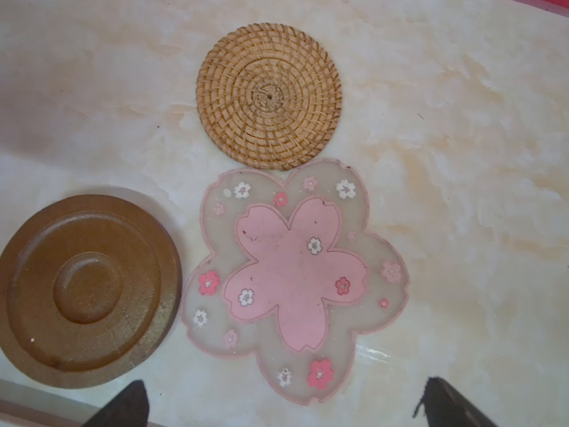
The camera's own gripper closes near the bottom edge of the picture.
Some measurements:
[request] If the end effector should aim straight at the tan rattan coaster @ (x=269, y=92), what in-plane move is needed?
a: 1.3 cm to the left and 7.8 cm up
b: 1.3 cm to the left and 7.8 cm down
[reply] a: 1.3 cm to the left and 7.8 cm up
[request] lateral offset of the brown round disc @ (x=86, y=278) from the gripper fingers?
a: 12.7 cm to the right
b: 12.7 cm to the left
[reply] b: 12.7 cm to the left
[request] Fingertips to the flower coaster @ (x=300, y=281), what's the distance?
a: 50.8 cm
b: 23.3 cm
c: 10.7 cm
[reply] c: 10.7 cm
